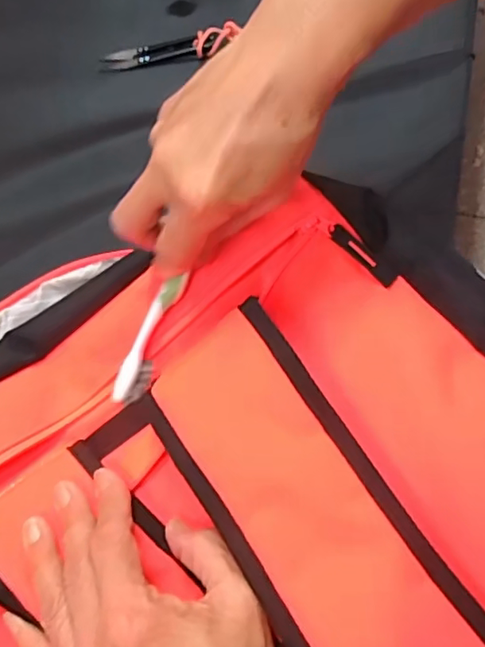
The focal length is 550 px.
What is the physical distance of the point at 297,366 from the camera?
0.281 metres

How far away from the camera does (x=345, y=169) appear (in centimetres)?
40.0

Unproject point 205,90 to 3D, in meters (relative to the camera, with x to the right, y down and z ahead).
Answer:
(-0.017, -0.109, 0.248)

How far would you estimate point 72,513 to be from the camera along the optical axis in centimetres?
28.8

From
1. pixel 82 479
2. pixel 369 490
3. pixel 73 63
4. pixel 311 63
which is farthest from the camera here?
pixel 73 63

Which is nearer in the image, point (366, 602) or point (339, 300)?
point (366, 602)

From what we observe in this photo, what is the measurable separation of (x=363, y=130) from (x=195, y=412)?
0.261 m

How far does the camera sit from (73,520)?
0.286m

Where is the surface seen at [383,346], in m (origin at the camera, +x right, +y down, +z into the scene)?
(0.082, 0.012, 0.322)

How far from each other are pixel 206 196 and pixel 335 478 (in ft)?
0.478

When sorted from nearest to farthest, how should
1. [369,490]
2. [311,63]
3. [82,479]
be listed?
[311,63]
[369,490]
[82,479]

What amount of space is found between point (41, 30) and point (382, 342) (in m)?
0.408

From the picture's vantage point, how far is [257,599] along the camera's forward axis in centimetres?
25.9

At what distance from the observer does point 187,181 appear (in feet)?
0.779

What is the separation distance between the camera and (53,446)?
1.073 ft

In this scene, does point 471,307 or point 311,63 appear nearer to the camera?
point 311,63

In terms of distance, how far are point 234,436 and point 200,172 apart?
5.05 inches

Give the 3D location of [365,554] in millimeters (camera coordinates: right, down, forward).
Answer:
(55, 103, 255)

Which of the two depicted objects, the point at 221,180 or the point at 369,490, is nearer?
the point at 221,180

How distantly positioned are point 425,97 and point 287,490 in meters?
0.331

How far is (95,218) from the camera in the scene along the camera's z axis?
39.4 centimetres

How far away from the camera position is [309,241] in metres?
0.322

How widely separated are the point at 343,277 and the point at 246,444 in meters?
0.118
